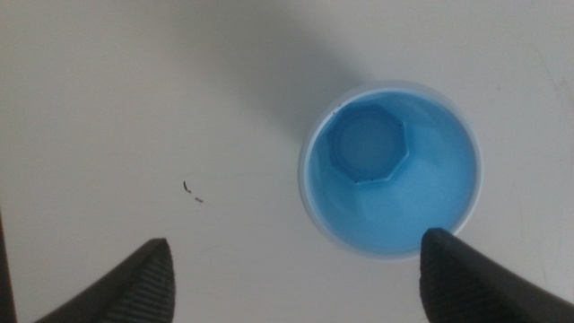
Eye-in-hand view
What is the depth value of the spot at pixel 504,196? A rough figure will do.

236mm

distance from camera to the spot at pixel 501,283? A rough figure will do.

85mm

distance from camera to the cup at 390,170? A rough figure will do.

229mm

